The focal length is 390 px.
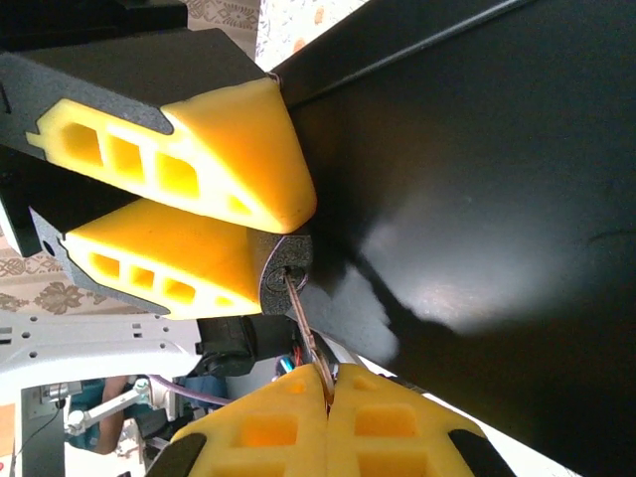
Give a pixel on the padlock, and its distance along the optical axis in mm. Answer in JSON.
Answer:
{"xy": [283, 263], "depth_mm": 100}

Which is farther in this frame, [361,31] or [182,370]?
[182,370]

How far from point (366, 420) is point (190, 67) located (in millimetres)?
88

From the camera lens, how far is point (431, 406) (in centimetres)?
7.0

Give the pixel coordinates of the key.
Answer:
(303, 328)

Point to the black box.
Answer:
(477, 199)

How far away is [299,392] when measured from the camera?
78mm

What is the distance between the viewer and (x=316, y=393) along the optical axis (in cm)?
7.7

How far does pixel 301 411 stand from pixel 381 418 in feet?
0.050

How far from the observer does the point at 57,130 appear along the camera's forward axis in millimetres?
88

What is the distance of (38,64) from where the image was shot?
0.078 metres

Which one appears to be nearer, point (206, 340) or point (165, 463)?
point (165, 463)

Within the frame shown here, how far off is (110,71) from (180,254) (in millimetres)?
53

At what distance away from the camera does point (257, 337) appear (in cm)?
48.7

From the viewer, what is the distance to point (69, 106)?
0.272 ft

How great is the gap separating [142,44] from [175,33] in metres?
0.013

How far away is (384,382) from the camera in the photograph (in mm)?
82

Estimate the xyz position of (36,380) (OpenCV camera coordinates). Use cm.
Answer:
(-25.1, 12.5, 33.8)

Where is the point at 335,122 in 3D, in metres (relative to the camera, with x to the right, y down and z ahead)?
(0.004, -0.028, 0.096)

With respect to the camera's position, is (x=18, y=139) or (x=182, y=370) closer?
(x=18, y=139)
